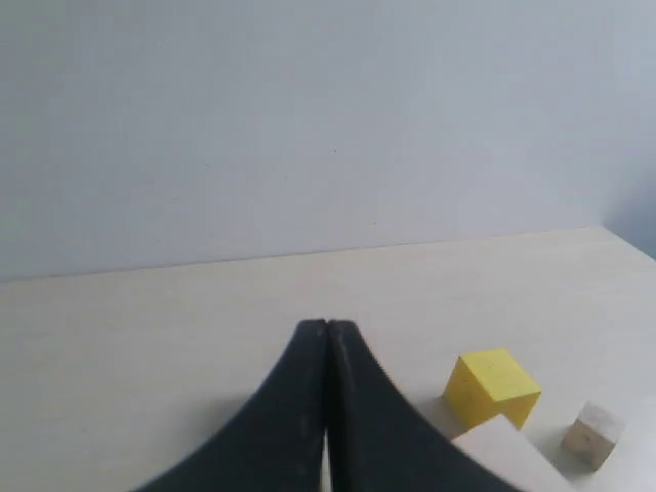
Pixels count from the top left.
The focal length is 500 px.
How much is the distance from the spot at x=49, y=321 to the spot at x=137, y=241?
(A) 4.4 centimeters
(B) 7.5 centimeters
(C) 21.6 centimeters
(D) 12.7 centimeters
D
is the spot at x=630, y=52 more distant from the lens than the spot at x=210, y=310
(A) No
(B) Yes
B
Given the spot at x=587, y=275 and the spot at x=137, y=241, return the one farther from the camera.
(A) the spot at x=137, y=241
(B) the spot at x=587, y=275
B
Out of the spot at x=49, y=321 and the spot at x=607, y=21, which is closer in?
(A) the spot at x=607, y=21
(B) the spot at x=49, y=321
B
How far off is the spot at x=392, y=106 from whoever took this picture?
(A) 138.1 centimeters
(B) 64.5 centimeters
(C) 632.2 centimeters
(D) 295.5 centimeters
B
